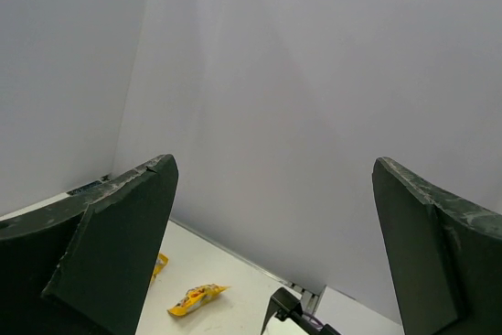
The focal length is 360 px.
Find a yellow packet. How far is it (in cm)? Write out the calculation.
Position in the image: (197, 297)
Edge pixels: (169, 312), (219, 285)
Size in pixels = √((219 − 169)² + (312 − 285)²) = 57 px
Real size ≈ 11.4 cm
Depth = focal length × real size ÷ size in pixels = 360 × 11.4 ÷ 57 = 72.0 cm
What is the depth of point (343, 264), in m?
0.933
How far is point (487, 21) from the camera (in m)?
0.712
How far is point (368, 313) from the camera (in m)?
0.922
